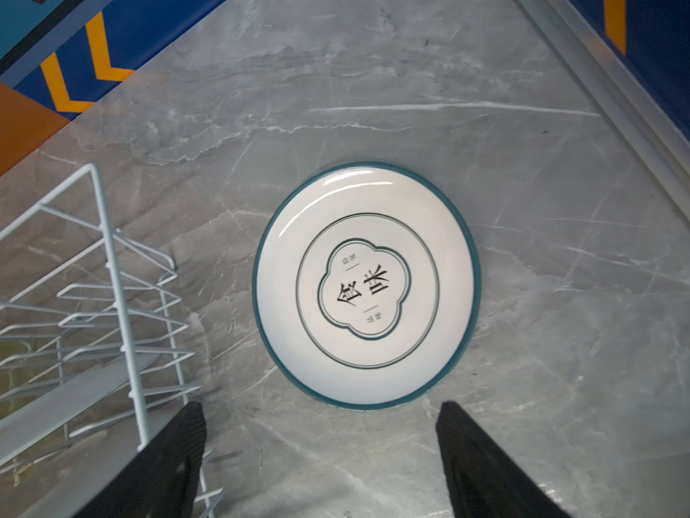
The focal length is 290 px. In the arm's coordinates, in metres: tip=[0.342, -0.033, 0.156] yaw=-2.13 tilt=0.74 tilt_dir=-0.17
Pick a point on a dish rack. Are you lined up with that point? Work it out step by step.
Dish rack: pixel (72, 335)
Going straight down, the gripper lands at: (381, 359)
Gap right in the image ≈ -0.362 m
Gap up in the image ≈ 0.009 m
Image right, in the arm's axes = (cos(yaw), sin(yaw)) = (cos(-2.13), sin(-2.13)) = (-0.531, -0.848)
Image up, in the arm's axes = (-sin(yaw), cos(yaw)) = (0.848, -0.531)
Move = gap right × image right + gap up × image up = -0.362 × (-0.531, -0.848) + 0.009 × (0.848, -0.531) = (0.200, 0.302) m
New position = tip + move = (0.342, -0.033) + (0.200, 0.302) = (0.542, 0.269) m
Distance to move = √(0.200² + 0.302²) = 0.362 m
Lined up (within 0.02 m)? 0.362 ≥ 0.02, so no
